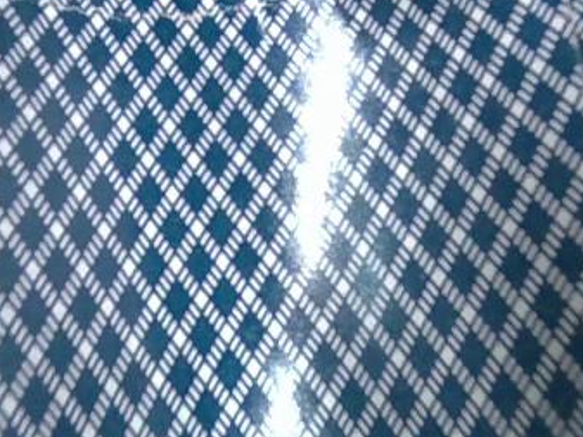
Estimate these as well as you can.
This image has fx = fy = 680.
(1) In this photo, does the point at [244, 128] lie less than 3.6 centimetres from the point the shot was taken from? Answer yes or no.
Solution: no
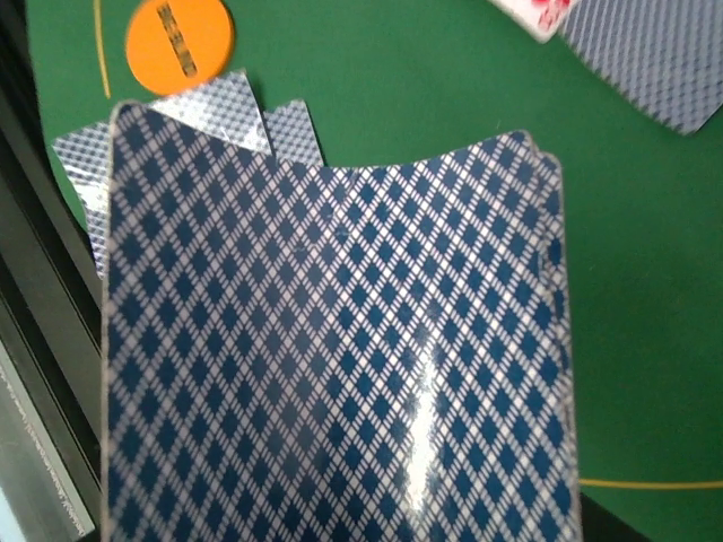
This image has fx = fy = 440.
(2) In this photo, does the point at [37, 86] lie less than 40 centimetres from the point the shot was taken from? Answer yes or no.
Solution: yes
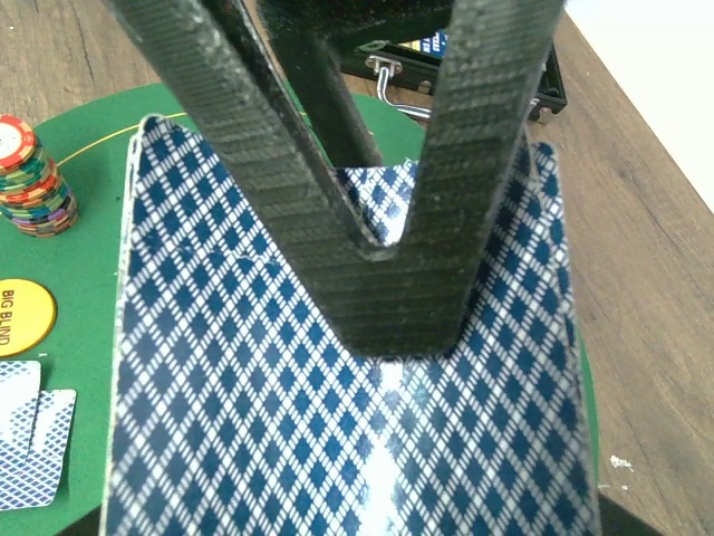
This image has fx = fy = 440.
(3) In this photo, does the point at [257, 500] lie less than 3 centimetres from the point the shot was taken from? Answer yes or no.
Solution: no
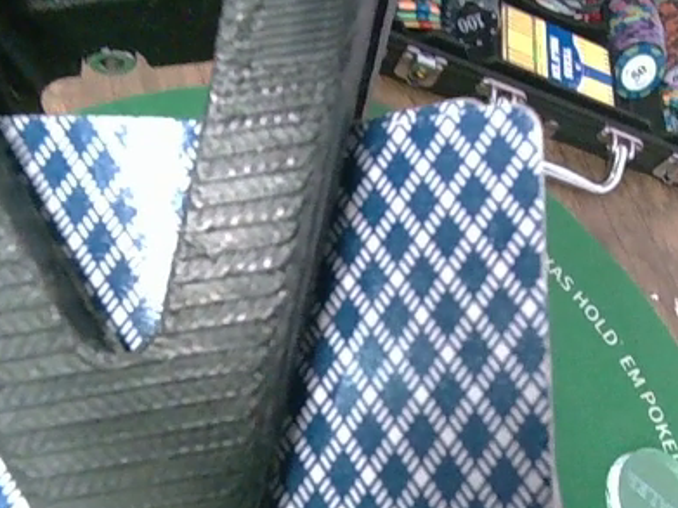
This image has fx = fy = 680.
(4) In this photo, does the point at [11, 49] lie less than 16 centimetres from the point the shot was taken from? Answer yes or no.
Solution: yes
